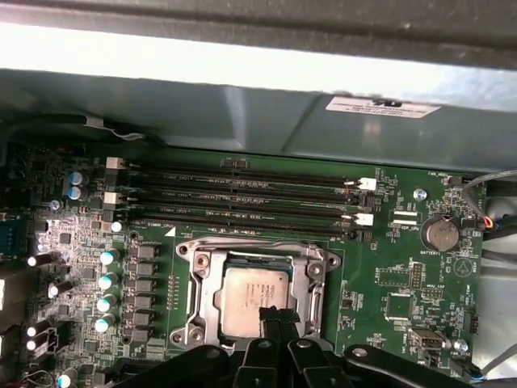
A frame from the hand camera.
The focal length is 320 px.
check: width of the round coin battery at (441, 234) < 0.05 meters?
yes
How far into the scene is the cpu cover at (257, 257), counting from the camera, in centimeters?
20.0 centimeters.
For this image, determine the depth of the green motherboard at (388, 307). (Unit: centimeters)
Around 20.4 centimeters.
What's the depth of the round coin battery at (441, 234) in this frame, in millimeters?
Its depth is about 198 millimeters.
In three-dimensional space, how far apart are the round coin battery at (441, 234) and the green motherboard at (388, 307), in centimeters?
About 5.7 centimeters.
